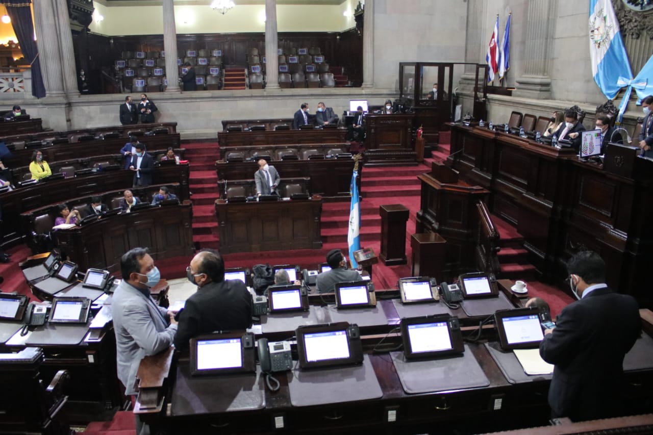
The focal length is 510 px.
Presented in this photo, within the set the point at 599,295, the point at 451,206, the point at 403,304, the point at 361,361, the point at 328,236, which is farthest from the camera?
the point at 328,236

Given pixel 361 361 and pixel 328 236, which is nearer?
pixel 361 361

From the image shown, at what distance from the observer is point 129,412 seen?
4137 millimetres

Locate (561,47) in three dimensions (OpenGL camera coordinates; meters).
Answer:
(4.55, 3.30, -9.88)

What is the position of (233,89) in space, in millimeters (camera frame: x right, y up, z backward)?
(-2801, 3874, -15430)

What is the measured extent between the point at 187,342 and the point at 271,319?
98 centimetres

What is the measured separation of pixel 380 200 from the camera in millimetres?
10352

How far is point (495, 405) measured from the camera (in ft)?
9.83

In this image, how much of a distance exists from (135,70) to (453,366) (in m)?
15.4

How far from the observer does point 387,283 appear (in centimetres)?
720

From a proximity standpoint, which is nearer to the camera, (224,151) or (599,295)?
(599,295)

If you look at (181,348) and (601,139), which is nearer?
(181,348)

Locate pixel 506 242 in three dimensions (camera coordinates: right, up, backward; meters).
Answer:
(2.55, -0.36, -7.21)

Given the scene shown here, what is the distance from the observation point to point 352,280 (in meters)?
4.68

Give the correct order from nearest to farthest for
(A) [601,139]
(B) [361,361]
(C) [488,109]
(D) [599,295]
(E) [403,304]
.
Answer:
(D) [599,295]
(B) [361,361]
(E) [403,304]
(A) [601,139]
(C) [488,109]

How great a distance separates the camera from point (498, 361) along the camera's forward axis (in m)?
3.16

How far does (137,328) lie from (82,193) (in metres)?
6.74

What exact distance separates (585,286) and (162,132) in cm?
1079

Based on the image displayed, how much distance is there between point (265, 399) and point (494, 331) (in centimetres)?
161

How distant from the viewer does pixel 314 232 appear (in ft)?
28.4

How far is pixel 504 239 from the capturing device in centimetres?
718

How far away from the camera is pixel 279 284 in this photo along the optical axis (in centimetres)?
459

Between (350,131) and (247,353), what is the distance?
10.4 m
